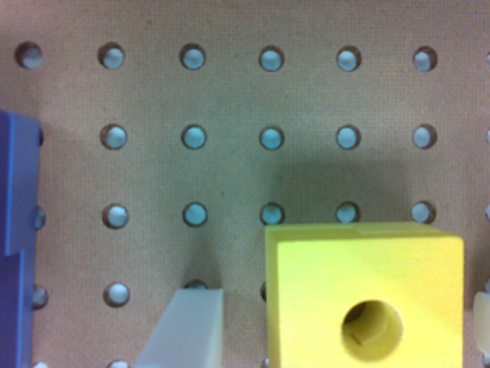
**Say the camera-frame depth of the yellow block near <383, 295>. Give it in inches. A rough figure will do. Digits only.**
5

